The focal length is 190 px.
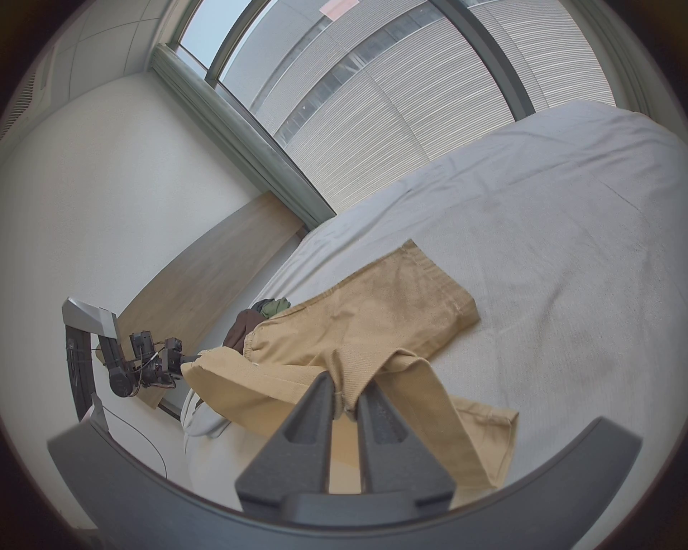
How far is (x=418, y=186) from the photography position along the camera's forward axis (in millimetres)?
616

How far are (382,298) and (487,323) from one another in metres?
0.166

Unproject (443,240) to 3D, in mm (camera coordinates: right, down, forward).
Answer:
(182, -63, 309)

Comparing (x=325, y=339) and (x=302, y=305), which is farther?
(x=302, y=305)

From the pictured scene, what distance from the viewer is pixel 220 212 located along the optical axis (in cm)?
105.6

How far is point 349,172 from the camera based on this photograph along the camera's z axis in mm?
1126

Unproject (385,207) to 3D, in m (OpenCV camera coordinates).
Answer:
(0.160, -0.260, 0.674)

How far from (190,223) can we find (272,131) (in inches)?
34.55

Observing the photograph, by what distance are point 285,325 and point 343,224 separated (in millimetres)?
649

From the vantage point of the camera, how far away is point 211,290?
34.09 inches

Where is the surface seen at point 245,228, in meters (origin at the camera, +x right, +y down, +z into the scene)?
(-0.636, -0.304, 1.102)

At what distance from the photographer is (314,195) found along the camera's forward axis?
1264mm

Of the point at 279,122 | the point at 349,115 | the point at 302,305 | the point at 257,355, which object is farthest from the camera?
the point at 279,122

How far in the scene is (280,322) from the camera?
44.3 cm

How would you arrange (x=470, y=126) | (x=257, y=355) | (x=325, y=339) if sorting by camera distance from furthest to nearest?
(x=470, y=126) > (x=257, y=355) > (x=325, y=339)

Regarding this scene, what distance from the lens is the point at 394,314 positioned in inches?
10.07

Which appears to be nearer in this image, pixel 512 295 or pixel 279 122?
pixel 512 295

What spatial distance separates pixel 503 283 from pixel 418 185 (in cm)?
58.0

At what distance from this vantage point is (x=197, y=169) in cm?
97.5

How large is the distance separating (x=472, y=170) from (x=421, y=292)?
1.497ft

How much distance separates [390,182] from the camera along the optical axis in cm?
106.1

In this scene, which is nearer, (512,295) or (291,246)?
(512,295)

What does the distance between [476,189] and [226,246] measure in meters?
1.189
